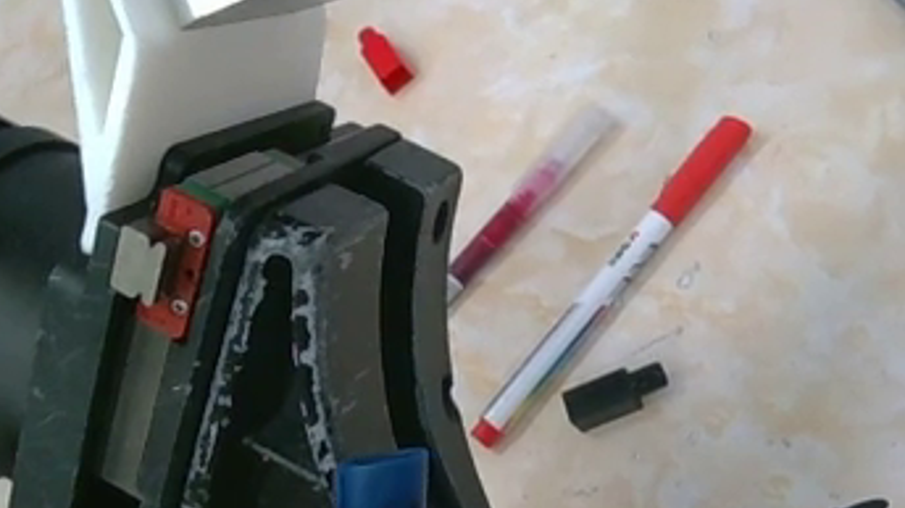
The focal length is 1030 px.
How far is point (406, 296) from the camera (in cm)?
16.7
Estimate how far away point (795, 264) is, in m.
0.333
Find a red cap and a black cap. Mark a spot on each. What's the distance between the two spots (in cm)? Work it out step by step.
Red cap: at (716, 151), depth ~ 35.1 cm
Black cap: at (616, 393), depth ~ 33.5 cm
Gap in the image plane ~ 9.1 cm
Depth gap = 35.1 - 33.5 = 1.6 cm
Total distance = sqrt(gap in the image plane**2 + depth gap**2) = sqrt(9.1**2 + 1.6**2) = 9.2 cm
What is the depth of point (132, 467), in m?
0.151
